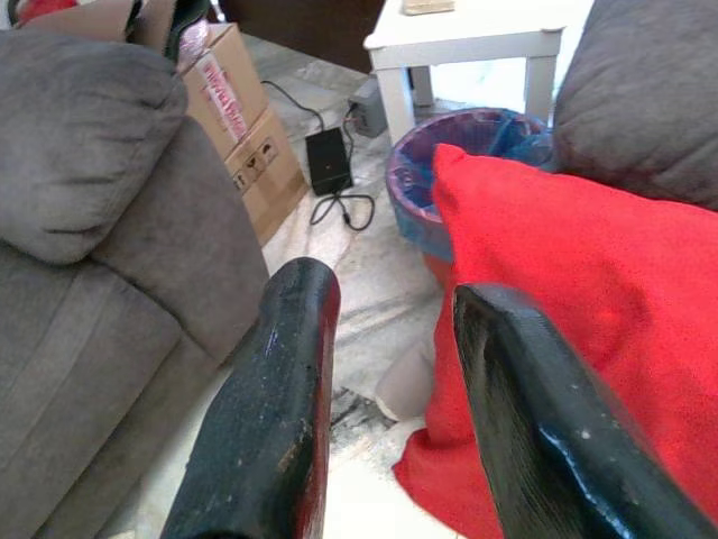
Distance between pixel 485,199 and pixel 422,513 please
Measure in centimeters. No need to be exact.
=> 52 cm
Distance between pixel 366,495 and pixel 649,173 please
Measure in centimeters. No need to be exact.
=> 60 cm
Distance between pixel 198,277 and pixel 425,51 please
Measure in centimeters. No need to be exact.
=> 55 cm
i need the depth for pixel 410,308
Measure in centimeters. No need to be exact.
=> 87 cm
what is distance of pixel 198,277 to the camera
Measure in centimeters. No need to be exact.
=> 67 cm
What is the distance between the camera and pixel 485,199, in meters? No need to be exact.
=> 0.36 m
